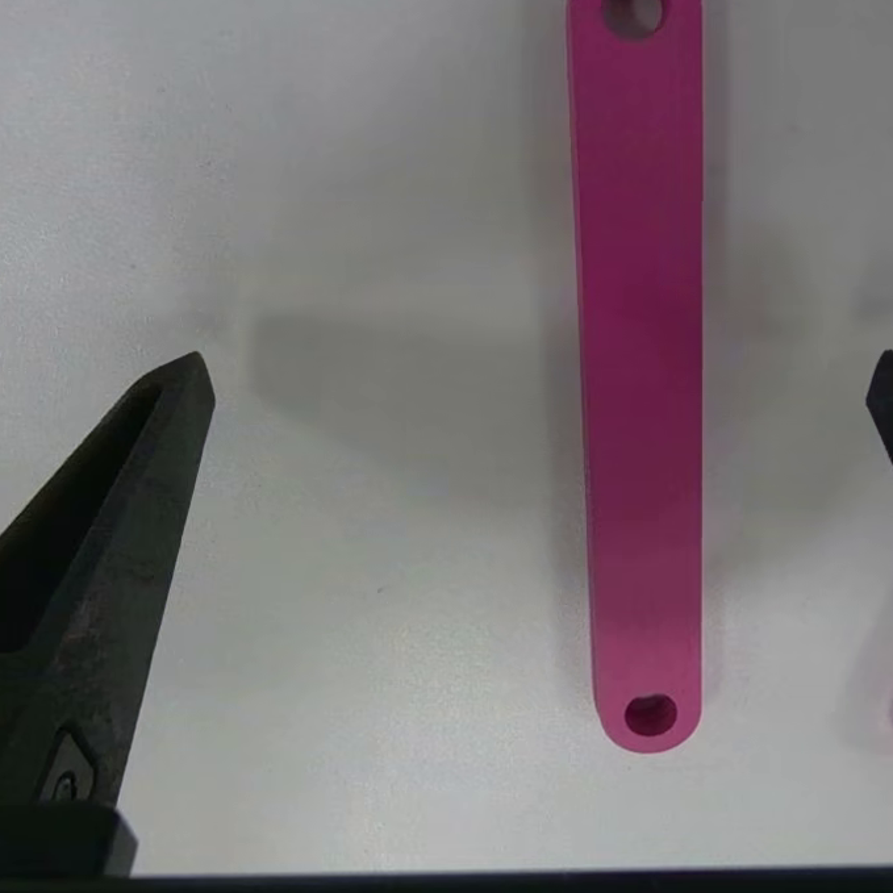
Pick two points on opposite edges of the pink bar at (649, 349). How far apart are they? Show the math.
Actual size: about 1.8 cm
Edge pixels: (581, 350), (701, 349)
Size in pixels = sqrt((701 - 581)^2 + (350 - 349)^2) = 120 px
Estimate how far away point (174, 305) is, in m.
0.129
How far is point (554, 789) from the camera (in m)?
0.159
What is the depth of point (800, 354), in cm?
13.4
